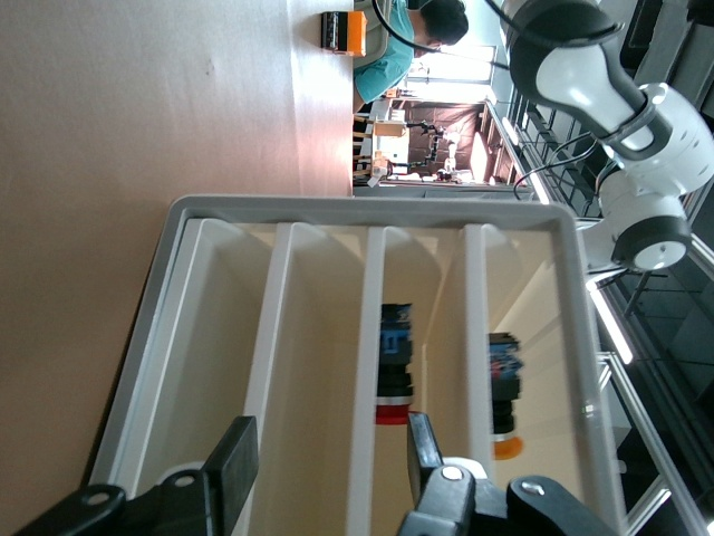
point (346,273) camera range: 36cm
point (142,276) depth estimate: 29cm
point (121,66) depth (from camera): 25cm
